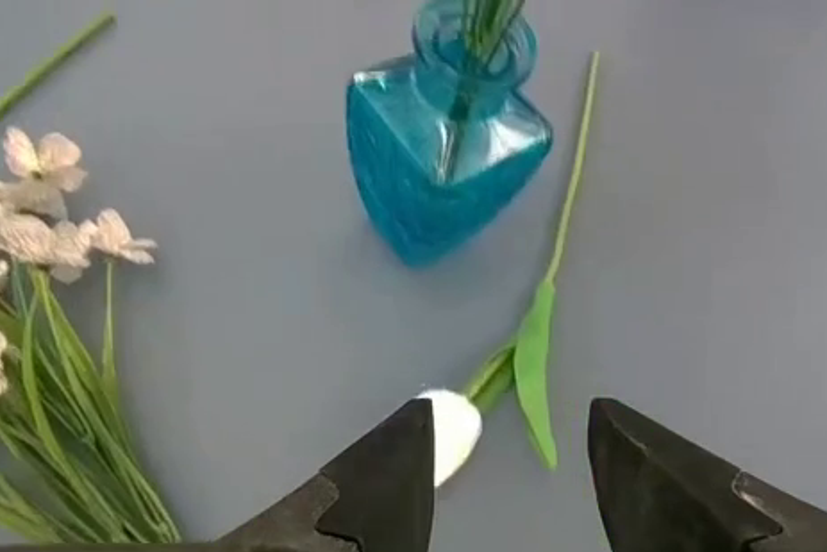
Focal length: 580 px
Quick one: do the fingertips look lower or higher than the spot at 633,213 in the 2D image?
The fingertips are lower in the 2D image.
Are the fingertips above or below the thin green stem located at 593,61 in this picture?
The fingertips appear below the thin green stem located at 593,61 in the picture.
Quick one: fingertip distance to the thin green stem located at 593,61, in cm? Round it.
37 cm, roughly.
